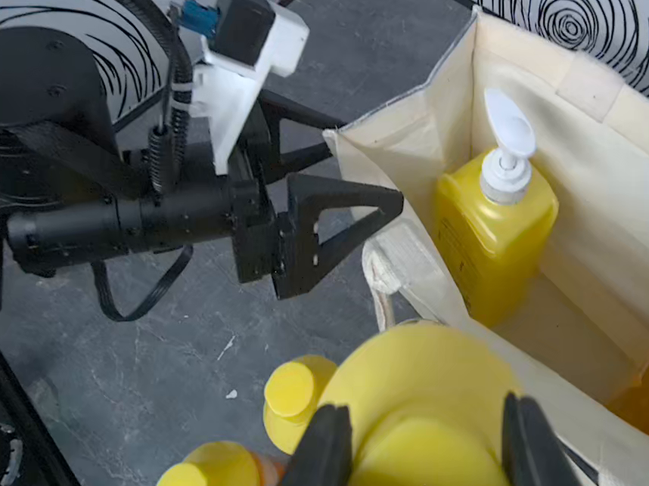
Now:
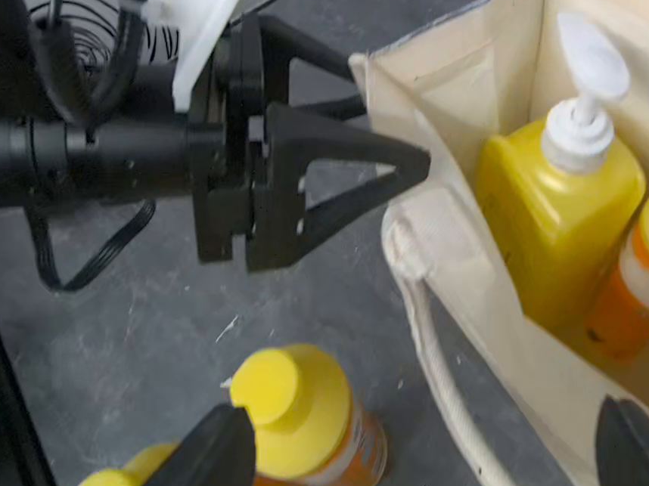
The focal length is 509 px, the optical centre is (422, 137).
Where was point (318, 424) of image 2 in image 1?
hidden
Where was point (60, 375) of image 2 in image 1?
[78, 405]
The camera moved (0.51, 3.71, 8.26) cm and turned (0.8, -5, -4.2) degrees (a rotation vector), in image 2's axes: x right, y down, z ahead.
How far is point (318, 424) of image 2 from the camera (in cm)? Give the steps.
In image 1: hidden, so can't triangulate
Estimated depth ~ 22.8 cm
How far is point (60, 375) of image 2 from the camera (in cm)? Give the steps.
In image 1: (78, 405)
Lens distortion: small, but non-square pixels can throw off triangulation
Estimated depth ~ 44.7 cm
